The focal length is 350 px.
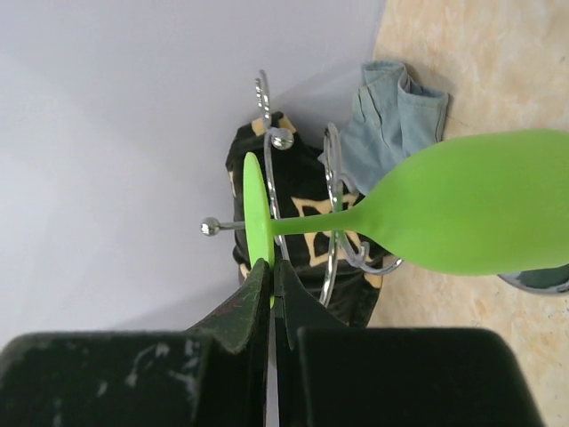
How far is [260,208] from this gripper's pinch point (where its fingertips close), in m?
0.025

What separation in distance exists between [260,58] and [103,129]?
1.010 feet

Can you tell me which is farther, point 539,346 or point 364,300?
point 364,300

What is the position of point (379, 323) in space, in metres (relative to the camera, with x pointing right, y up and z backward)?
(0.182, -0.205, -0.667)

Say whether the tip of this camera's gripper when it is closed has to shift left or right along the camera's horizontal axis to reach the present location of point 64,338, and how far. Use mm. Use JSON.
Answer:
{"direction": "left", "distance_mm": 17}

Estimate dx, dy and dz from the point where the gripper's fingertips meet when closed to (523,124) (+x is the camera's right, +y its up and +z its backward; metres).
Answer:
(0.236, 0.109, -0.187)

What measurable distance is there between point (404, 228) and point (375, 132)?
0.457 metres

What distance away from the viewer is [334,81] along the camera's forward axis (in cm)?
64.8

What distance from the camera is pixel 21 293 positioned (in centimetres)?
83.9

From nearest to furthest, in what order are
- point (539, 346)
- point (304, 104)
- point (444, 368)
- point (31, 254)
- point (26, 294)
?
point (444, 368) < point (539, 346) < point (304, 104) < point (31, 254) < point (26, 294)

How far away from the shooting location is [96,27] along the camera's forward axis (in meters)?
0.514

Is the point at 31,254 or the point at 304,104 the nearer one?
the point at 304,104

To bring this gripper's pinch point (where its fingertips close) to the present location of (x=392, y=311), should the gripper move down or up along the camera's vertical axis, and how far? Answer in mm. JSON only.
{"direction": "down", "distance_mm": 148}

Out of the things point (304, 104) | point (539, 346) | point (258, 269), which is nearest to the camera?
point (258, 269)

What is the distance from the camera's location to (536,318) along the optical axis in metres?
0.338

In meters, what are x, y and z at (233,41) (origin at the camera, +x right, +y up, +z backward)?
(-0.084, 0.287, -0.569)

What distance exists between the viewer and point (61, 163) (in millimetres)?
645

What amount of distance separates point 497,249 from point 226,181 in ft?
2.157

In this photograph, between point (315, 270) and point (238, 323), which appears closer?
point (238, 323)

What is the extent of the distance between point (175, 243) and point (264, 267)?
770 mm

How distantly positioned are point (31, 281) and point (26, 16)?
0.601m

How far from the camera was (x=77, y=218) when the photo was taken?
2.410 ft

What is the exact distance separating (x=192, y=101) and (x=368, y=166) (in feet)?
1.090

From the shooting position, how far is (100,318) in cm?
96.7

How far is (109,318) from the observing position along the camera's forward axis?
97.4cm

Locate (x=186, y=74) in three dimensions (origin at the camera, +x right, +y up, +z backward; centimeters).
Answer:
(-16.7, 24.1, -58.9)

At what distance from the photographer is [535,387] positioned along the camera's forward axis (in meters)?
0.344
